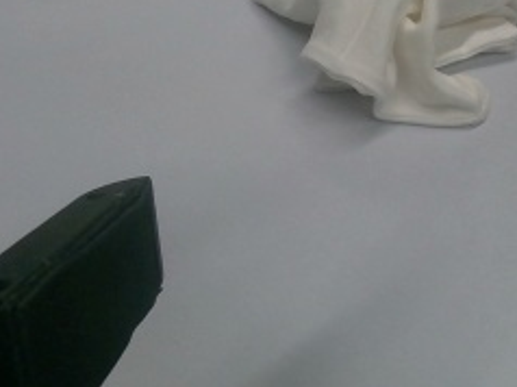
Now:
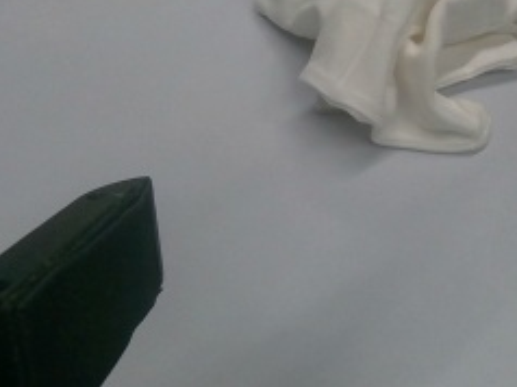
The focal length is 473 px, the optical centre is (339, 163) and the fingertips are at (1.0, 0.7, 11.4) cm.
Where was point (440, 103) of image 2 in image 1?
[439, 78]
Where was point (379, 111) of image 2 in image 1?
[381, 84]
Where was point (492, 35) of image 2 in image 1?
[485, 18]
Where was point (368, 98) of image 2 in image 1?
[370, 71]
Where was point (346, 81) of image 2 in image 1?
[348, 55]
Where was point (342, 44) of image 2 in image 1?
[342, 20]
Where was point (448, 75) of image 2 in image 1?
[445, 54]
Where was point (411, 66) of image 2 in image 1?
[410, 41]
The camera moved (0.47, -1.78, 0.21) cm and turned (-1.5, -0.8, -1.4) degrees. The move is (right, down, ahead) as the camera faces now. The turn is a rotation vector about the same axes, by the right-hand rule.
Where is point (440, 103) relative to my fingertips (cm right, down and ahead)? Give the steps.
Same point in image 1: (439, 78)
Lens distortion: small
Corrected for the turn = (439, 78) rotated by (1.5, 0.8, 1.4) degrees = (449, 67)
Parallax in y = 67 − 103 = -36 px
Pixels from centre = 67 − 163 = -96 px
Depth = (focal length × move down − pixels from centre × move ahead) / parallax = (473 × (-1.78) − (-96) × 0.21) / (-36) = (-841.94 − (-20.16)) / (-36) = -821.78 / (-36) = 22.8 cm
Right of the camera = (x − centre x) × depth / focal length = (440 − 339) × 22.8 / 473 = 4.9 cm
Down from the camera = (y − centre y) × depth / focal length = (103 − 163) × 22.8 / 473 = -2.9 cm
From the fingertips = (right, down, depth) − fingertips = (4.9, -2.9, 22.8) − (1.0, 0.7, 11.4) = (3.9, -3.6, 11.4) cm
Between the fingers? no
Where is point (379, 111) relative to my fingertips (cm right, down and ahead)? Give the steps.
Same point in image 1: (381, 84)
Lens distortion: small
Corrected for the turn = (381, 84) rotated by (1.5, 0.8, 1.4) degrees = (390, 72)
Parallax in y = 72 − 111 = -39 px
Pixels from centre = 72 − 163 = -91 px
Depth = (focal length × move down − pixels from centre × move ahead) / parallax = (473 × (-1.78) − (-91) × 0.21) / (-39) = (-841.94 − (-19.11)) / (-39) = -822.83 / (-39) = 21.1 cm
Right of the camera = (x − centre x) × depth / focal length = (379 − 339) × 21.1 / 473 = 1.8 cm
Down from the camera = (y − centre y) × depth / focal length = (111 − 163) × 21.1 / 473 = -2.3 cm
From the fingertips = (right, down, depth) − fingertips = (1.8, -2.3, 21.1) − (1.0, 0.7, 11.4) = (0.8, -3.0, 9.7) cm
Between the fingers? no
